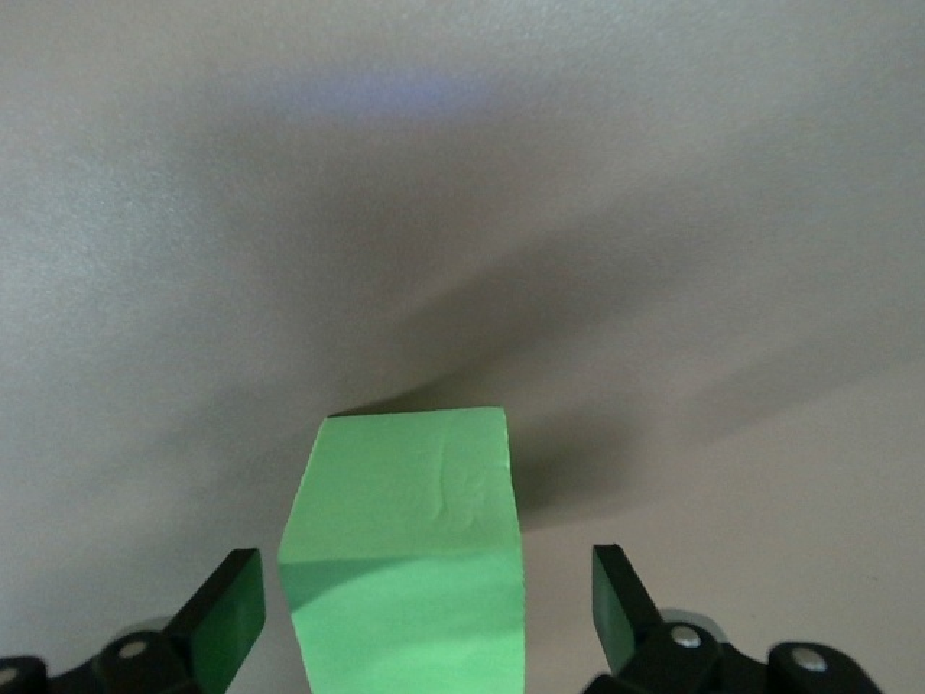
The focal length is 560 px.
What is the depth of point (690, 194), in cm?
14.6
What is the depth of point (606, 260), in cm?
15.4
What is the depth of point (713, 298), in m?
0.159
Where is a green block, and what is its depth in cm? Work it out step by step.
Pixel: (402, 563)
Opposite edges: (279, 562), (520, 549)
Size in the image = sqrt((520 - 279)^2 + (562 - 549)^2) = 241 px
True size ≈ 5.4 cm
Distance = focal length * true size / size in the image = 560 * 5.4 / 241 = 12.5 cm
